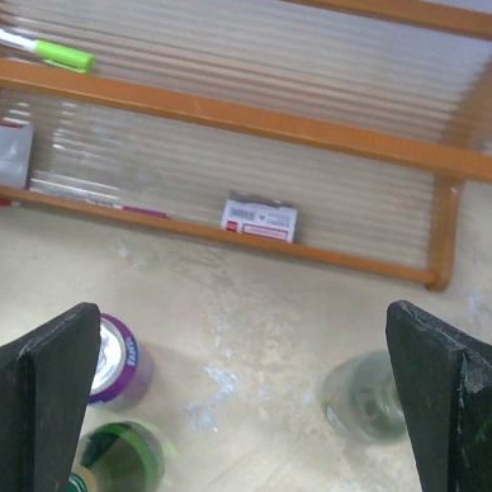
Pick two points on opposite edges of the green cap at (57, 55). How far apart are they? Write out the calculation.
Real size ≈ 4.2 cm
Edges: (36, 49), (92, 65)
Size in pixels = √((92 − 36)² + (65 − 49)²) = 58 px
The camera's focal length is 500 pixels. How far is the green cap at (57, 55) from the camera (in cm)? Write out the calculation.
Distance from the camera = focal length × real size / size in pixels = 500 × 4.2 / 58 = 36.2 cm
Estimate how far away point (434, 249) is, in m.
0.48
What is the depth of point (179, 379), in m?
0.45
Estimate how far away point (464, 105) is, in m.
0.47
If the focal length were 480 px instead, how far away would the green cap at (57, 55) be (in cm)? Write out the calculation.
Distance from the camera = focal length × real size / size in pixels = 480 × 4.2 / 58 = 34.8 cm
